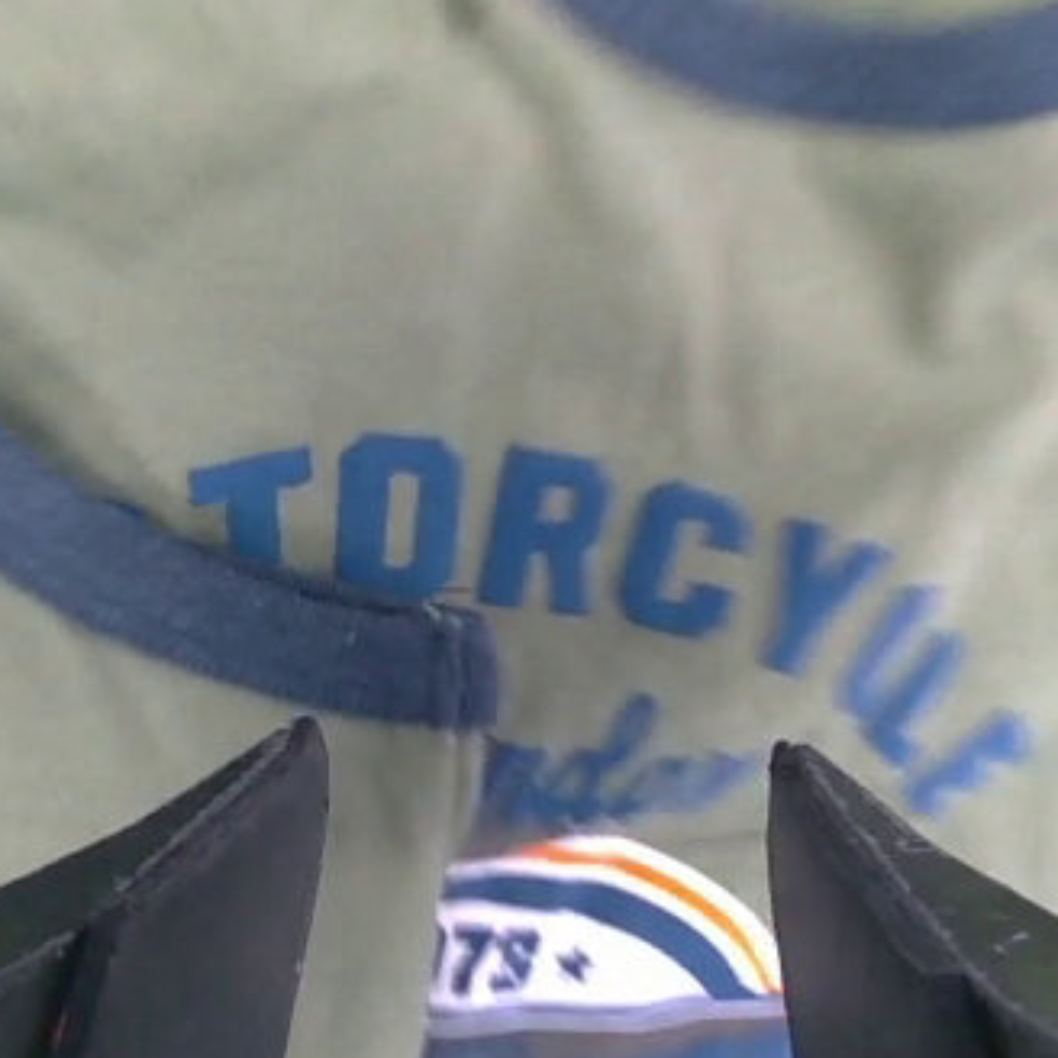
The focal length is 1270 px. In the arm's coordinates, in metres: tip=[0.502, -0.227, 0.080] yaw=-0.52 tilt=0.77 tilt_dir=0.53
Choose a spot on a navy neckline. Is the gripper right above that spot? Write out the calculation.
Navy neckline: pixel (762, 56)
Going straight down, the gripper lands at: (423, 664)
Offset right in the picture ≈ 0.058 m
Offset up in the picture ≈ 0.091 m
Picture right, in the arm's axes = (cos(yaw), sin(yaw)) = (cos(-0.52), sin(-0.52)) = (0.868, -0.497)
Picture up, in the arm's axes = (-sin(yaw), cos(yaw)) = (0.497, 0.868)
Move = offset right * picture right + offset up * picture up = 0.058 * (0.868, -0.497) + 0.091 * (0.497, 0.868) = (0.096, 0.050) m
Goal = tip + move = (0.502, -0.227) + (0.096, 0.050) = (0.598, -0.177) m
Distance to move = sqrt(0.096^2 + 0.050^2) = 0.108 m
Lined up (within 0.02 m)? 0.108 >= 0.02, so no
